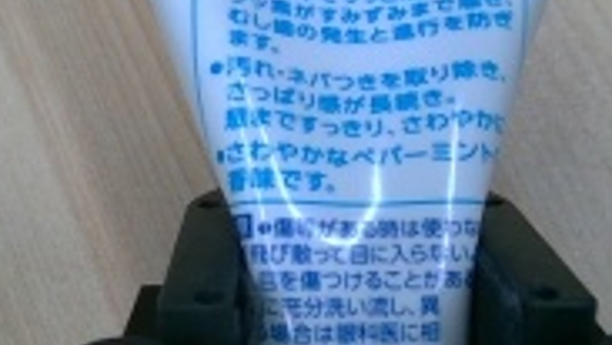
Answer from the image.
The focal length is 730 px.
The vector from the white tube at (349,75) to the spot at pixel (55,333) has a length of 0.085 meters.
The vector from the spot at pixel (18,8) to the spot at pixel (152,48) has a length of 0.029 meters.
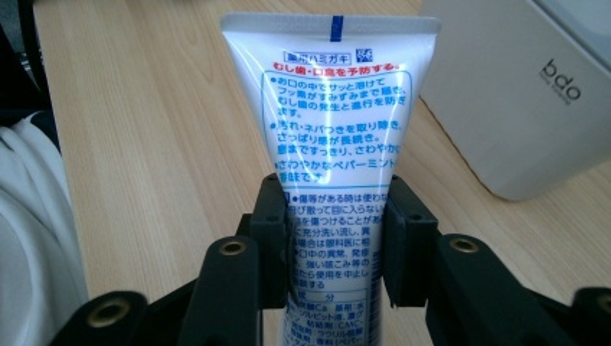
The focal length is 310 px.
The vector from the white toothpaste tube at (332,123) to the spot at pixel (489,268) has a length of 0.046 meters.
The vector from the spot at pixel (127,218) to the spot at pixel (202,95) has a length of 0.110 meters.
